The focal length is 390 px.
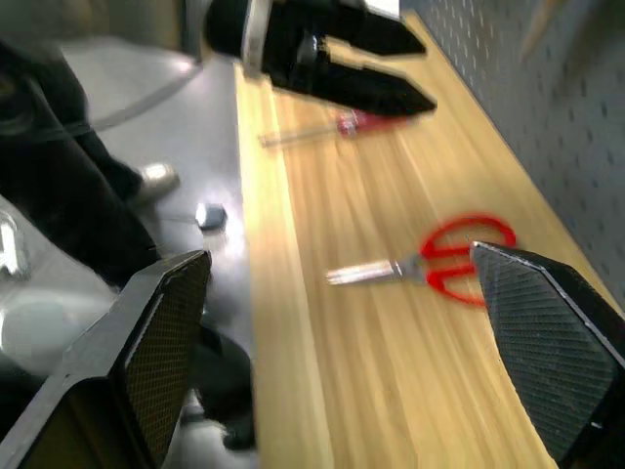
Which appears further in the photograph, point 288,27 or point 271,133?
point 271,133

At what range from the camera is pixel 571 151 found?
30.5cm

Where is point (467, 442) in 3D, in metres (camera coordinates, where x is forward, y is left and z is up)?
(0.255, -0.106, -0.139)

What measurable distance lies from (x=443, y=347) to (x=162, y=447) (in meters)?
0.26

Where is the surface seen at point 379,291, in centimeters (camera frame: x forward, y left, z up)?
(33.1, -6.1, -4.9)

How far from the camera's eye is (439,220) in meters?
0.36

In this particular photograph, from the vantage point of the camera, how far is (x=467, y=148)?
40.7 cm

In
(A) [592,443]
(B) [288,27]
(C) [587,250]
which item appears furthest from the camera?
(C) [587,250]

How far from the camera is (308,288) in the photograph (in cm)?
34.5

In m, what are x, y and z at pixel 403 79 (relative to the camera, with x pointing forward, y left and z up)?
(0.243, -0.061, 0.098)

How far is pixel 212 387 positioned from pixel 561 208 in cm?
47.4

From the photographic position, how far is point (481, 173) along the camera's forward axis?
0.38 metres

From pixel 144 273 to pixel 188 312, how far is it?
0.01m

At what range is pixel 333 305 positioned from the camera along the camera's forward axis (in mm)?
331

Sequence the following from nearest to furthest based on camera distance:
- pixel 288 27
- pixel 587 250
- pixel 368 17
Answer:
pixel 288 27
pixel 368 17
pixel 587 250

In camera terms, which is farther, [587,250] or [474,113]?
[474,113]

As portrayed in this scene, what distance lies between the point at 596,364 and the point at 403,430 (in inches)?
9.30

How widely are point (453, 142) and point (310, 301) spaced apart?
23.5 centimetres

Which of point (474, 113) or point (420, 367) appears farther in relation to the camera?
point (474, 113)

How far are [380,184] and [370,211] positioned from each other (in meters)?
0.04

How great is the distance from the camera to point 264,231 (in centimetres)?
39.0

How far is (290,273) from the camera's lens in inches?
14.08

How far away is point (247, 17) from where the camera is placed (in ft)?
0.69
